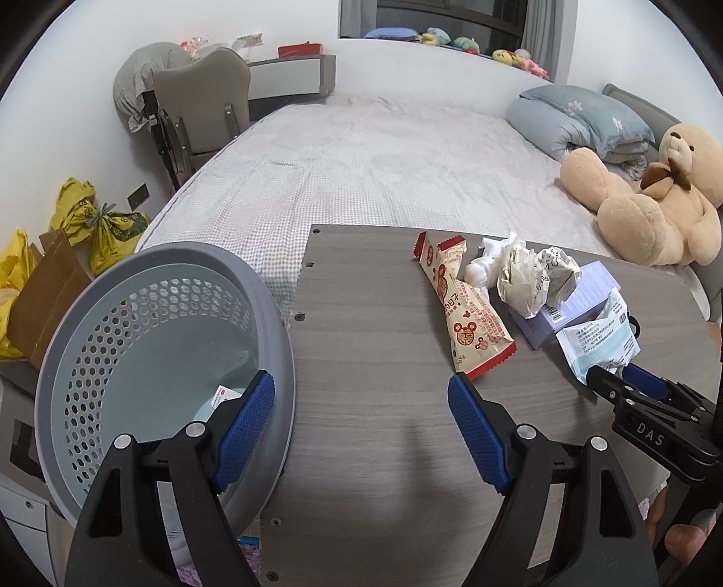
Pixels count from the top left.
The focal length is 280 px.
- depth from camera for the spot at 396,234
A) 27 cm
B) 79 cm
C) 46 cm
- A)
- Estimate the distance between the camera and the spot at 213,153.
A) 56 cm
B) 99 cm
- B)
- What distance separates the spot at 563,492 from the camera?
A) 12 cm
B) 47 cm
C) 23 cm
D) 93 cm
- A)
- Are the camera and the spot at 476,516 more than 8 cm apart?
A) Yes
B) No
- A)
